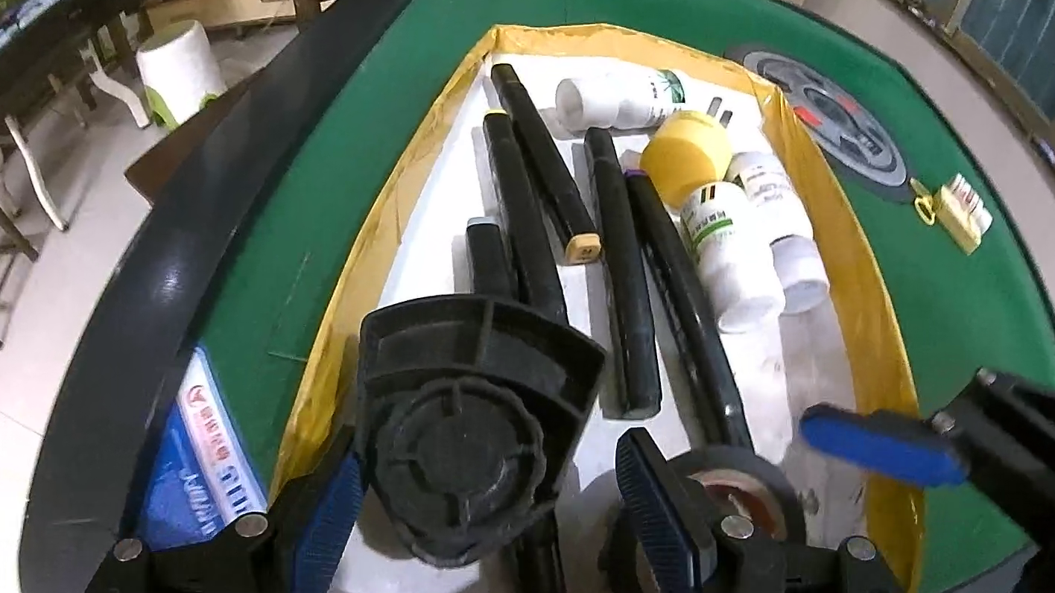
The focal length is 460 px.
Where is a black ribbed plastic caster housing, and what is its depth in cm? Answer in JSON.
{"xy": [471, 433], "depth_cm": 10.4}
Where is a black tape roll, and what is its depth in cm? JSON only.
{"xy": [746, 467], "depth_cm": 10.9}
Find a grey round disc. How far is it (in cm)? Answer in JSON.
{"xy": [828, 121], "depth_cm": 29.3}
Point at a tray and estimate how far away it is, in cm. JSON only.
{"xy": [836, 188], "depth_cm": 16.6}
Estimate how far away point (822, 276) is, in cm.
15.6
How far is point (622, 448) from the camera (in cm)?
10.5
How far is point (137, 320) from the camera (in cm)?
14.7
